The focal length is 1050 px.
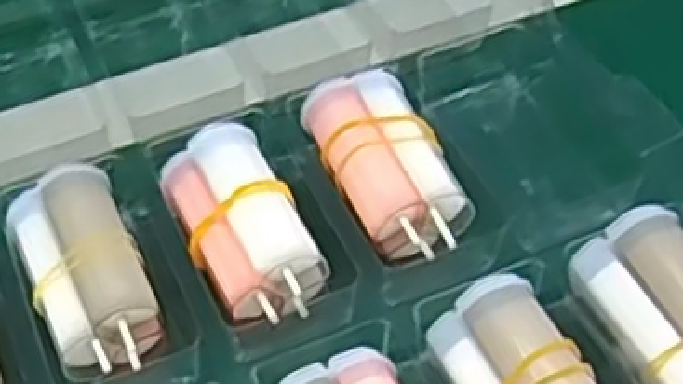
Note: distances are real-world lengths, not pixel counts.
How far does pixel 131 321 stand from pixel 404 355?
87mm

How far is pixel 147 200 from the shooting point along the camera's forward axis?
35.1cm

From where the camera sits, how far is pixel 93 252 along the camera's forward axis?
315 mm

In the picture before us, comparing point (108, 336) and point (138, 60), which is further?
point (138, 60)

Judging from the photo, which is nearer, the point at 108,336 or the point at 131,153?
the point at 108,336

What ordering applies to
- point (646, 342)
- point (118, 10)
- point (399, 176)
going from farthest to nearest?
1. point (118, 10)
2. point (399, 176)
3. point (646, 342)

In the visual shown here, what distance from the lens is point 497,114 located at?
40.3 cm

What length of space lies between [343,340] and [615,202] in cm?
10.8

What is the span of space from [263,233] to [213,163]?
35 mm

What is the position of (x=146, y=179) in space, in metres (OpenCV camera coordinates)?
(-0.067, -0.004, 0.356)

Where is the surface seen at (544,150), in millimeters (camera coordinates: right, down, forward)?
(75, -15, 392)

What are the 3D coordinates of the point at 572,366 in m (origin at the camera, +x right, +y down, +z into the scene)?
(0.063, 0.047, 0.291)

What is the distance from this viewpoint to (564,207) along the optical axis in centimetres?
36.8

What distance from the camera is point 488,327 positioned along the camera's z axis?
0.303 metres

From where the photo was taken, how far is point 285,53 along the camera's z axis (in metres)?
0.429

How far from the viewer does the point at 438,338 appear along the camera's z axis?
31.1 centimetres

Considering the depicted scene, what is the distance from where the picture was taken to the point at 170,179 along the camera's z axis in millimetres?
349

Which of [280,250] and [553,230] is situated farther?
[553,230]

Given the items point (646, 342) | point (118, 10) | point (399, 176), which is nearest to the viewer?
point (646, 342)

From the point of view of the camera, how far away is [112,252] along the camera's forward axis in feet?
1.043

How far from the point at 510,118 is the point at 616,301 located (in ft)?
0.343

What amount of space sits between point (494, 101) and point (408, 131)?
0.228 ft

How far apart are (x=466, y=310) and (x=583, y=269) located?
0.043 meters
